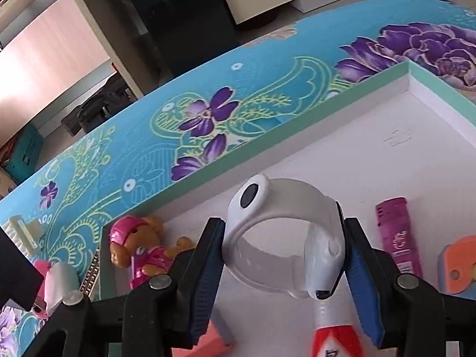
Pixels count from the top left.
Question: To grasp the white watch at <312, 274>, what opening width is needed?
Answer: 0.041 meters.

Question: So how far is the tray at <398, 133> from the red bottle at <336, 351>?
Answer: 0.158 meters.

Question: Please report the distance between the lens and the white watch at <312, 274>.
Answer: 0.108 meters.

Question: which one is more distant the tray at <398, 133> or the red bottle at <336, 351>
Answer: The tray.

